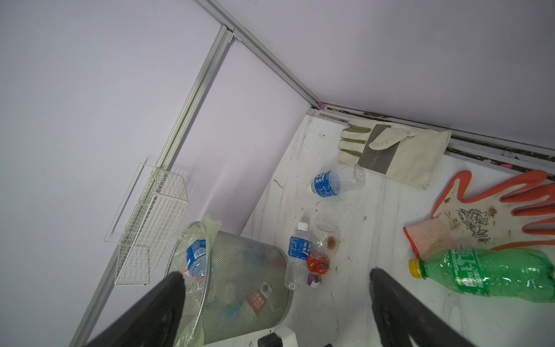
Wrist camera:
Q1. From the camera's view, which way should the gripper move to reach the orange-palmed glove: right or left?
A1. right

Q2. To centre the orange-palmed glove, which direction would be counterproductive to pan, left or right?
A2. left

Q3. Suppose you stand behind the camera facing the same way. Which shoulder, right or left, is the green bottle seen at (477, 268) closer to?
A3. right

